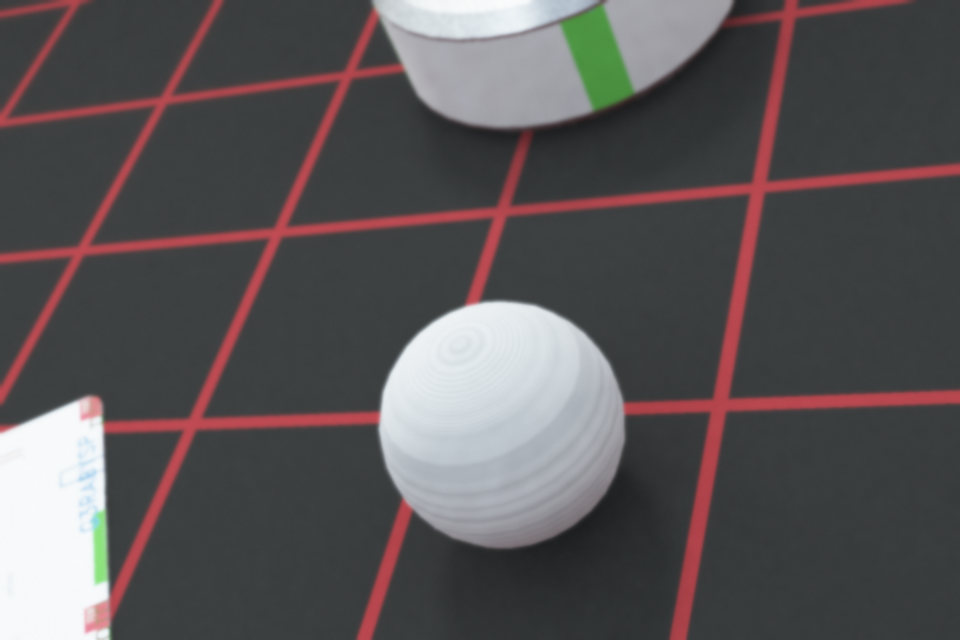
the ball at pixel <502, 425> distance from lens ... 253 millimetres.
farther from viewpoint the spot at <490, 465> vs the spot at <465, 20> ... The spot at <465, 20>.
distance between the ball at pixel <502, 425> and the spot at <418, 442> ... 15 millimetres.
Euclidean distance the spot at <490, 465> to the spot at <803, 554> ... 55 millimetres.
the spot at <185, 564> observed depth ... 309 millimetres.
